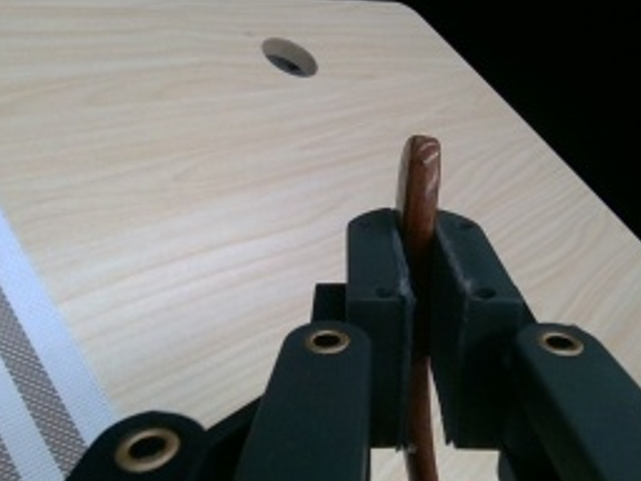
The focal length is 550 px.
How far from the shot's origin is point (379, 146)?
1.403ft

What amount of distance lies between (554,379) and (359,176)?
0.338m

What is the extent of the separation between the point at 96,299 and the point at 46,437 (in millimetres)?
63

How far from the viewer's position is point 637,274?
47.9 cm

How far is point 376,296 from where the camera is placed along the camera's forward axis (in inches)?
3.12

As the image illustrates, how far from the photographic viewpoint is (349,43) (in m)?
0.510

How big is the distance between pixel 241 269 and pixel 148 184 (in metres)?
0.072

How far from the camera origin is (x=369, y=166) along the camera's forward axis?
16.03 inches

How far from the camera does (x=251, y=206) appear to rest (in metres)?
0.333

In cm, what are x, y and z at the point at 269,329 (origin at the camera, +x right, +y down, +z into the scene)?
(-2.6, 4.6, 28.5)

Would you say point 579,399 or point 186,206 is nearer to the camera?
point 579,399

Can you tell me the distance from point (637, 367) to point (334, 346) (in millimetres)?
410

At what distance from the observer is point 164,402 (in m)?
0.243

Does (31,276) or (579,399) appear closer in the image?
(579,399)

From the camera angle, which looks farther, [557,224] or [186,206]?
[557,224]

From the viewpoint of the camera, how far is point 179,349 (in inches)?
10.23

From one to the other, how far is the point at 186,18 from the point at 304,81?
0.102 metres

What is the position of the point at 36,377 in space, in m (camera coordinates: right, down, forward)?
(-0.113, 0.054, 0.228)

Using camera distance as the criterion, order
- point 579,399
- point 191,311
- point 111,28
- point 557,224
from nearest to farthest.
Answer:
point 579,399
point 191,311
point 111,28
point 557,224

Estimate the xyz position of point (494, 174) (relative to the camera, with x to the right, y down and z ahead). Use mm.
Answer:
(158, -60, 480)

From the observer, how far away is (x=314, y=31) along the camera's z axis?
1.634 feet

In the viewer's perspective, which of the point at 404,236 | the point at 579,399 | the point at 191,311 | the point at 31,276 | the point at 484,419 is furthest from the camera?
the point at 191,311

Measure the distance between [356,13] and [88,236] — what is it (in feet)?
1.304
